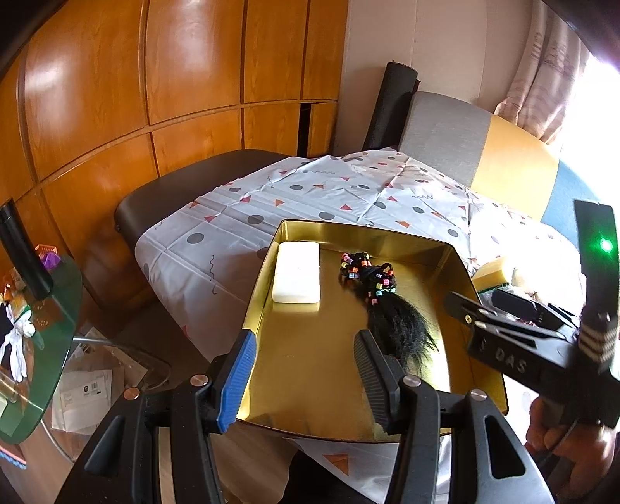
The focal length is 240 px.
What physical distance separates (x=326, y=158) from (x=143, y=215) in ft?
1.848

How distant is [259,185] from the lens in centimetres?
53.6

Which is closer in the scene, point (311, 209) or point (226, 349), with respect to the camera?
point (226, 349)

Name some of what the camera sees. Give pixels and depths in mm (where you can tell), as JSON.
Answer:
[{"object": "gold metal tray", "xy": [461, 268], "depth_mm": 295}, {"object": "yellow-green sponge", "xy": [492, 273], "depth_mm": 281}, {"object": "white sponge block", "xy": [297, 277], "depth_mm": 299}, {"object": "glass side table", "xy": [54, 352]}]

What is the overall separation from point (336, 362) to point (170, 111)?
2.622 feet

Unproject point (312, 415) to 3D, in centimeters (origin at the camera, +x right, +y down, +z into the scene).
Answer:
(0.8, 13.8, 19.9)

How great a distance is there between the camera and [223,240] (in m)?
0.380

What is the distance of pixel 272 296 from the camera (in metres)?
0.286

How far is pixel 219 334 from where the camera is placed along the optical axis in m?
0.265

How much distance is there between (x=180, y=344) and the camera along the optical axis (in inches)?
29.50

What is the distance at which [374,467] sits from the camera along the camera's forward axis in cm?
16.6

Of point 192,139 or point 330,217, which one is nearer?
point 330,217

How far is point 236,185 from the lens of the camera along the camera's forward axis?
532 millimetres

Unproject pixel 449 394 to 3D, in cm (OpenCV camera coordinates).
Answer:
(5.4, 4.6, 6.9)

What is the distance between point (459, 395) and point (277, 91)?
1.138m

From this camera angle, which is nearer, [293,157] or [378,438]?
[378,438]

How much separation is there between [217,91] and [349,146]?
946mm

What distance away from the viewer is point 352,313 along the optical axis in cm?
28.8
